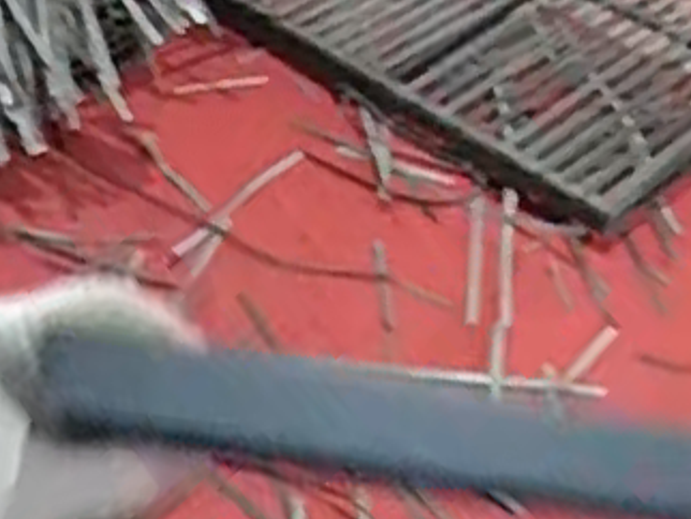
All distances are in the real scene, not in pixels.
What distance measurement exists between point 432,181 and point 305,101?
202 millimetres

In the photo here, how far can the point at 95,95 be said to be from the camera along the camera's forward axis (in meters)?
1.470

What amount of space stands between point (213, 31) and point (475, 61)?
1.076ft

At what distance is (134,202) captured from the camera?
1404 millimetres

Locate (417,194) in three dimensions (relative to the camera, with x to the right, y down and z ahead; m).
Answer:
(0.079, -0.072, 1.435)

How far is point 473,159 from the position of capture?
1.481 m

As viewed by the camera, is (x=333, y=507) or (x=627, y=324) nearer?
(x=333, y=507)

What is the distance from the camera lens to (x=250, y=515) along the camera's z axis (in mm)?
1094

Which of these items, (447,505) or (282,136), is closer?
(447,505)

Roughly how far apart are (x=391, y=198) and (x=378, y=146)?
86 mm

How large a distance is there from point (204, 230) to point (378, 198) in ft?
0.692

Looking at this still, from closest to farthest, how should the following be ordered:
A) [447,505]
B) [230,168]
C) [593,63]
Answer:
[447,505]
[230,168]
[593,63]

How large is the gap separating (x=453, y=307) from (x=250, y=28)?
52.5 cm

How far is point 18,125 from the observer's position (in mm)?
1263

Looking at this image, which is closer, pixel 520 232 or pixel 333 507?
pixel 333 507

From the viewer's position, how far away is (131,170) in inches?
55.91

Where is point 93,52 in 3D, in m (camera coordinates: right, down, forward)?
(-0.261, -0.215, 1.330)

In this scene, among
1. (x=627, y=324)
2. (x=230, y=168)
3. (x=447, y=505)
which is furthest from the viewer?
(x=230, y=168)

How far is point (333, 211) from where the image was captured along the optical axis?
1412 mm

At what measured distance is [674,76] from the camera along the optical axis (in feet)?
5.287

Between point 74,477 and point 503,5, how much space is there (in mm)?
1448

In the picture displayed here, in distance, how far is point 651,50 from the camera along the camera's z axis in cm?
164.9

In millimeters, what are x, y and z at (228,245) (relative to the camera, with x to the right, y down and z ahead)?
(-121, -14, 1341)
